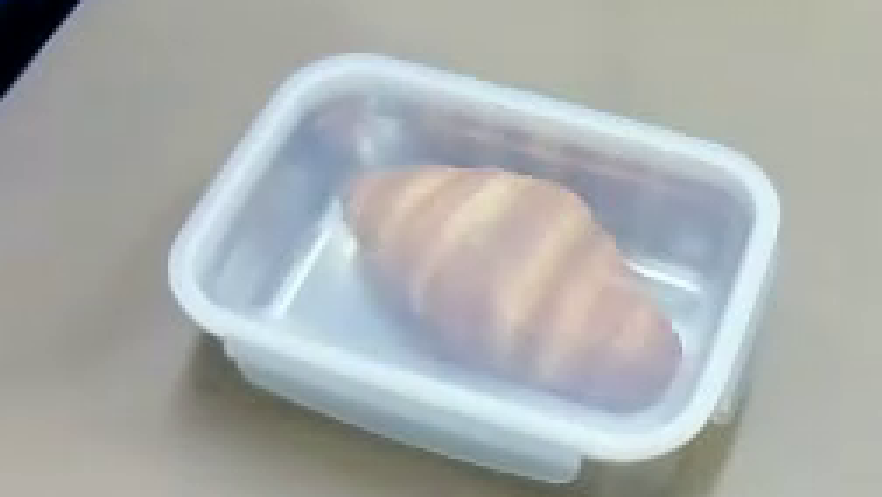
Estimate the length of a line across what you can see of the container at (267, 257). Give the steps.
Actual size ≈ 19.4 cm
Endpoints: (214, 184), (748, 354)
Size in pixels = √((748 - 214)² + (354 - 184)²) = 560 px
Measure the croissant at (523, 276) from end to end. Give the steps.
Actual size ≈ 12.7 cm
Endpoints: (347, 218), (669, 325)
Size in pixels = √((669 - 347)² + (325 - 218)²) = 339 px
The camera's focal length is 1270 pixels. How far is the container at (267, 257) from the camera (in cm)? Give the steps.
Depth = focal length · actual size / size in pixels = 1270 · 19.4 / 560 = 44.0 cm
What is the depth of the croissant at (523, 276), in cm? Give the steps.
Depth = focal length · actual size / size in pixels = 1270 · 12.7 / 339 = 47.6 cm
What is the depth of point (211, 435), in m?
0.447
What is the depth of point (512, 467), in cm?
43.2
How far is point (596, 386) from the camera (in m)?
0.443
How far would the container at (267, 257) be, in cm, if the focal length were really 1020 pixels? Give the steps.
Depth = focal length · actual size / size in pixels = 1020 · 19.4 / 560 = 35.3 cm
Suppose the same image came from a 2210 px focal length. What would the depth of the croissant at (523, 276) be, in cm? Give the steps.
Depth = focal length · actual size / size in pixels = 2210 · 12.7 / 339 = 82.8 cm
